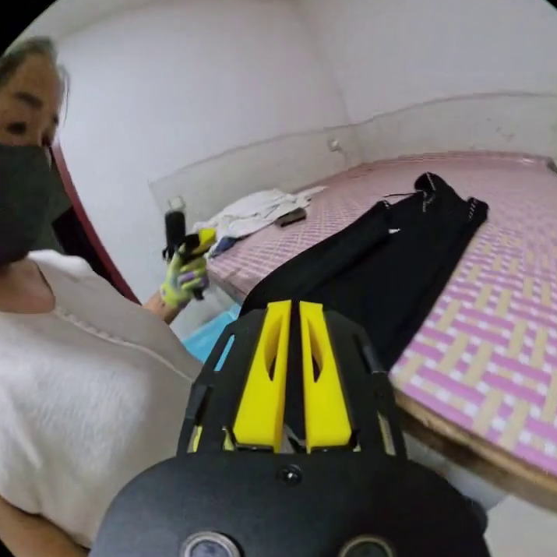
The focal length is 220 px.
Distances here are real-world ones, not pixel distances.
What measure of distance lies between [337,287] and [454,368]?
0.671 feet

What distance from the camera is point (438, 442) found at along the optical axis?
12.9 cm

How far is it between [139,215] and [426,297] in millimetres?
1531

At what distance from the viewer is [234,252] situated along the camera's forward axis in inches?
34.64

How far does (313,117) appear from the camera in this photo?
5.411ft

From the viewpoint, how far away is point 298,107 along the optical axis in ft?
5.144

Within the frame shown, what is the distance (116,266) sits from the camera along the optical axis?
1223 millimetres

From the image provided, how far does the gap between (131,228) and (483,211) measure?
1.662 meters

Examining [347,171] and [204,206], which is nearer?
[204,206]

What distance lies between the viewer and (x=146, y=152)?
1.162 metres

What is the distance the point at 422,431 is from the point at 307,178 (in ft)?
6.227

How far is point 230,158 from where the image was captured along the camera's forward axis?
1.432 metres

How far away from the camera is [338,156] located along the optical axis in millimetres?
1854

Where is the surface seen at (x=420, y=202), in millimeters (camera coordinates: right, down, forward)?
(409, -233, 547)

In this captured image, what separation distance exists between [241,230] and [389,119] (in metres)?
1.726

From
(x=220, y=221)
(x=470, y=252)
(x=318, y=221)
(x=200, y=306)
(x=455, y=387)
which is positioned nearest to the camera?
(x=455, y=387)

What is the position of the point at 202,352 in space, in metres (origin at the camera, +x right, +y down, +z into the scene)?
(-0.500, 0.465, 1.322)

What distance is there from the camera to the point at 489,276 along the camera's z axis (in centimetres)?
21.9

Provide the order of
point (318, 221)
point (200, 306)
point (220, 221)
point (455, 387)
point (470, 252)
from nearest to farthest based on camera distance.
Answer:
1. point (455, 387)
2. point (470, 252)
3. point (318, 221)
4. point (220, 221)
5. point (200, 306)

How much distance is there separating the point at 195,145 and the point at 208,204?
42.5 cm

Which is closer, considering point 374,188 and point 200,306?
point 374,188

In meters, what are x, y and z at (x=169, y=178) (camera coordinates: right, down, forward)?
(-0.709, -0.656, 1.273)

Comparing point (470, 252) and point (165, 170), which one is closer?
point (470, 252)
